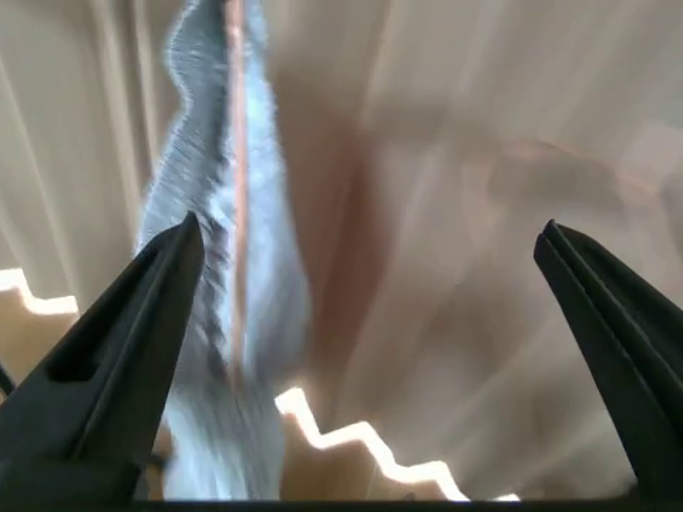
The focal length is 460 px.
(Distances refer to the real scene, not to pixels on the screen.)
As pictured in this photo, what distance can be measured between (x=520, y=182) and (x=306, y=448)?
0.767 meters

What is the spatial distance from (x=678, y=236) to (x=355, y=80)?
0.384 meters

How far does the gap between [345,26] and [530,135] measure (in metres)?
0.204

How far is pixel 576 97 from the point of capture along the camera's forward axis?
0.410 m

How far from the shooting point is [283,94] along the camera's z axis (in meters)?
0.470

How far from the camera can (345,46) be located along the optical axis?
1.381 ft

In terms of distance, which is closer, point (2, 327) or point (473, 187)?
point (473, 187)

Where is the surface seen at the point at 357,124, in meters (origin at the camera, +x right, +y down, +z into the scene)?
(0.017, -0.137, 0.480)

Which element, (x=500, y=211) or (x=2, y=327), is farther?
(x=2, y=327)

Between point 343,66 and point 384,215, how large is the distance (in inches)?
7.61

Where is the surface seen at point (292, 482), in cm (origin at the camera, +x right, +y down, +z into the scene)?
(-10.5, 48.6, 97.8)

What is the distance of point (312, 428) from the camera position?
103.0 cm

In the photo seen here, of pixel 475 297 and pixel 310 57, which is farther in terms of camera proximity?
pixel 475 297

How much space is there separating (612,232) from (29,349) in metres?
1.112

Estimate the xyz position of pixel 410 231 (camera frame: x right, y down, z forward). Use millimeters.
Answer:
(86, -31, 579)

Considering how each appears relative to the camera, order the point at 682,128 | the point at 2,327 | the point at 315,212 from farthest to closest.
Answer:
the point at 2,327 → the point at 315,212 → the point at 682,128

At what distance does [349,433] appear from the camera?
1.042 meters

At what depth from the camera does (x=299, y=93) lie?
0.464 meters

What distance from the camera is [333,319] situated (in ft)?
2.504

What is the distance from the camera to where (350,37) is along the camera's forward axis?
0.414 m

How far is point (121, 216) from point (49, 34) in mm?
269

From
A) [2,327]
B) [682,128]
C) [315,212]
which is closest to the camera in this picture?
[682,128]

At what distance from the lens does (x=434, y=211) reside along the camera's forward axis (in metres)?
0.546
